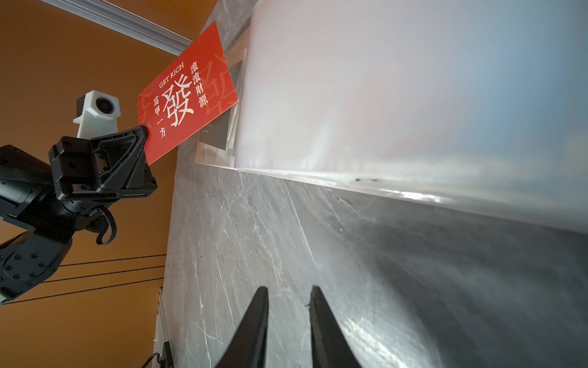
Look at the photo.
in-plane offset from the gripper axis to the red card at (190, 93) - 10.8cm left, 6.5cm up
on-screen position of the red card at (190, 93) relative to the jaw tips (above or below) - above
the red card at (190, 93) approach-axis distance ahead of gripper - 17.7cm
